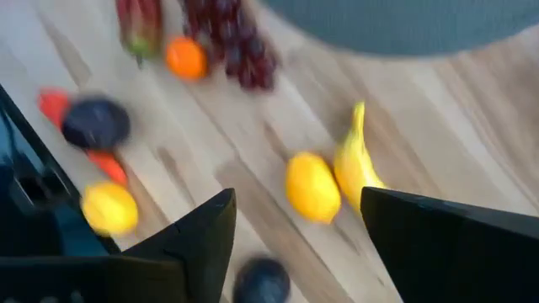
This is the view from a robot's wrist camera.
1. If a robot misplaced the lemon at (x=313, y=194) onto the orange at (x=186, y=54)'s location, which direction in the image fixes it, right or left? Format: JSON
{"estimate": "right"}
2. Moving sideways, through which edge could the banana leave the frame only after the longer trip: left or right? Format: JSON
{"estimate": "left"}
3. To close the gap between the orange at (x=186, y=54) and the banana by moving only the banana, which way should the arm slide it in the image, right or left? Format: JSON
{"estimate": "left"}
